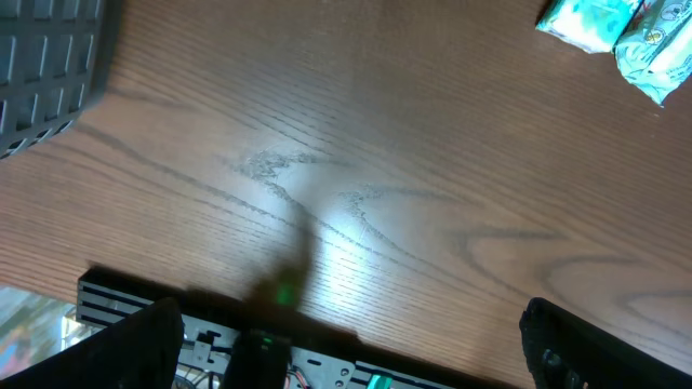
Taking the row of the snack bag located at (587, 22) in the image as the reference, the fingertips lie below it.
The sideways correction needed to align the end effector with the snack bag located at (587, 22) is 16.7 cm to the right.
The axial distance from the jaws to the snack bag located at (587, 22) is 20.1 cm.
